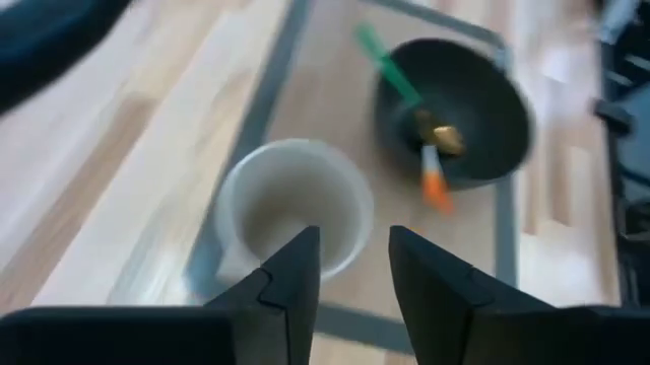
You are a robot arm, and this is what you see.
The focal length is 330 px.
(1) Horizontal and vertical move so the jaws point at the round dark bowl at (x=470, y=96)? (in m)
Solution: right 0.140, up 0.026
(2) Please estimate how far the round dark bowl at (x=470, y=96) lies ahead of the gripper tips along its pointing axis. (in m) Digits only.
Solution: 0.261
